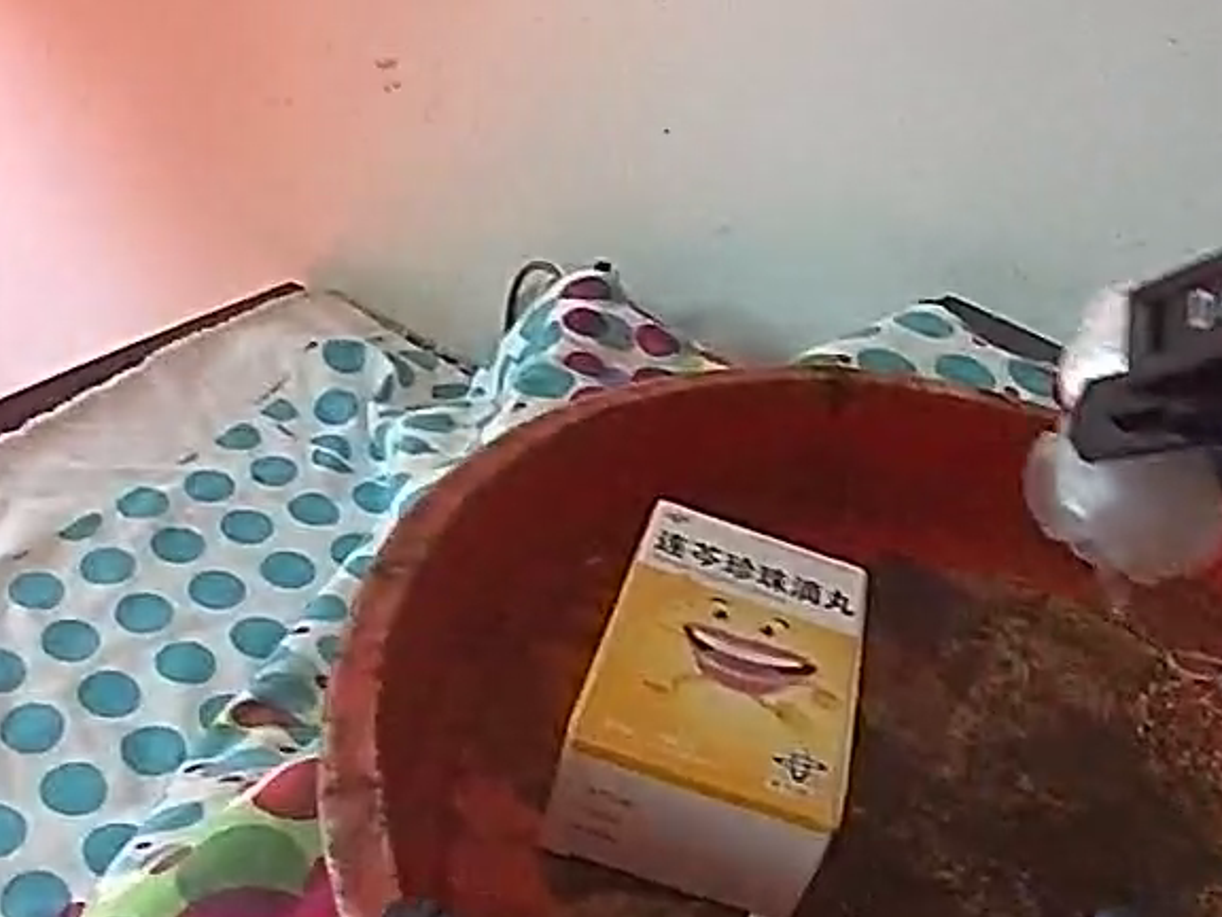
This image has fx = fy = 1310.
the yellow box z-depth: 24.8 cm.
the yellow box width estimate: 5.3 cm.
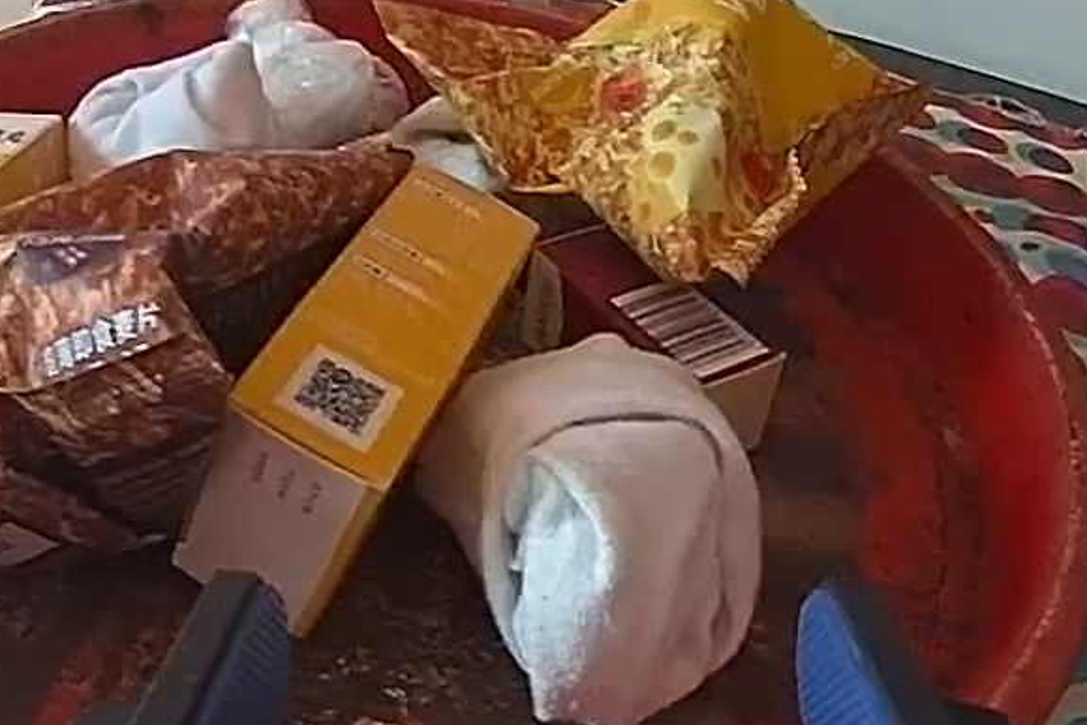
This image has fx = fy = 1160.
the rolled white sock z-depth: 17.0 cm.
